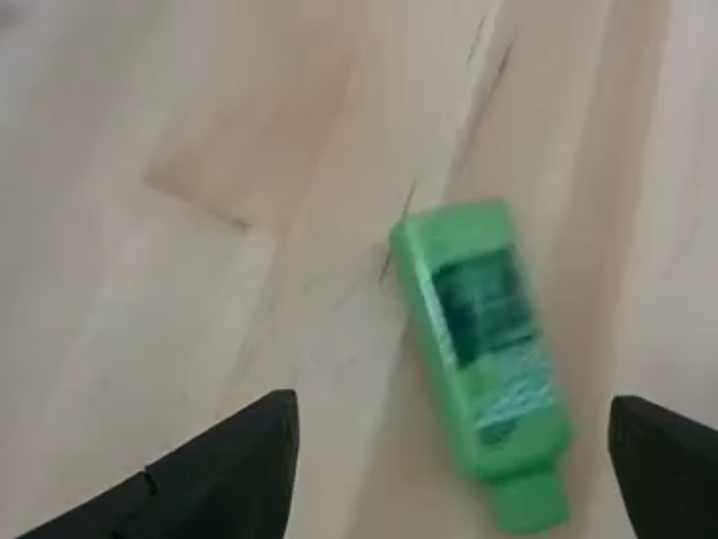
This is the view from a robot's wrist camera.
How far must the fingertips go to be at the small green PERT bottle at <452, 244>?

Roughly 3.3in

